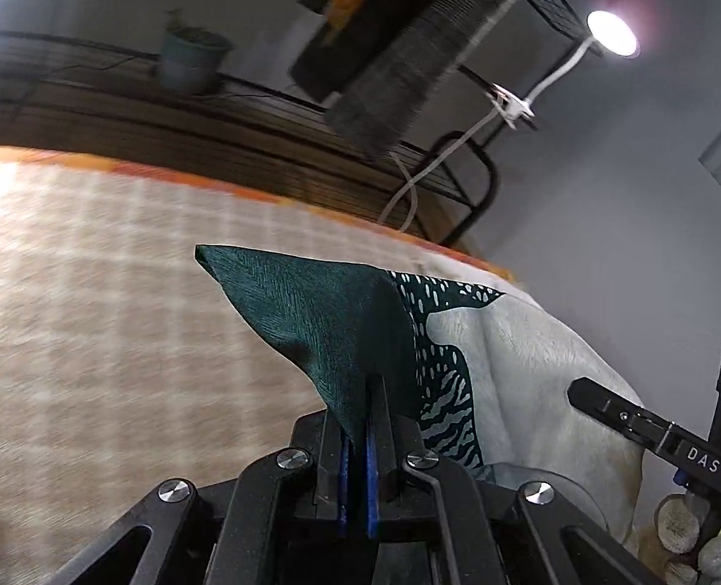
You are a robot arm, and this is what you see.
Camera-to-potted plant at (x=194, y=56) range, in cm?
54.7
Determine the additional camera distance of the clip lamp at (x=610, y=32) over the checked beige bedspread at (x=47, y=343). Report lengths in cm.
29.1
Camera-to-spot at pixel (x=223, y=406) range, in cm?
23.3
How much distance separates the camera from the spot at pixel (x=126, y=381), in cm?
20.3
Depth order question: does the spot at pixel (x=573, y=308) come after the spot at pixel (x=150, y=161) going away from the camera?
Yep.
